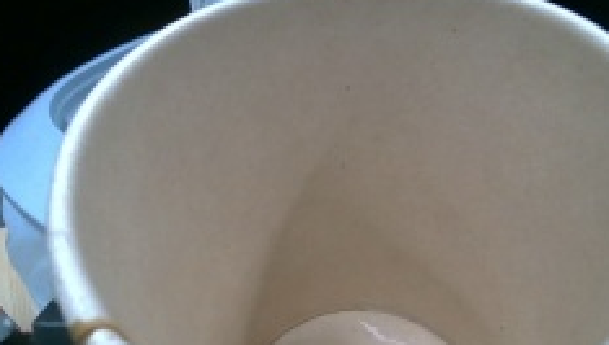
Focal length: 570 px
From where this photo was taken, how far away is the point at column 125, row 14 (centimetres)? 129.1 cm
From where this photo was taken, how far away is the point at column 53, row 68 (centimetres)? 130.1 cm
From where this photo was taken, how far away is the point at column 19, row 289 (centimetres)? 49.9 cm
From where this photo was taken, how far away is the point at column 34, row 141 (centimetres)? 24.0 cm
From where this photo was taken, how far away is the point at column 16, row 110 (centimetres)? 132.7 cm
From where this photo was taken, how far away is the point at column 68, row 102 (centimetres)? 28.5 cm
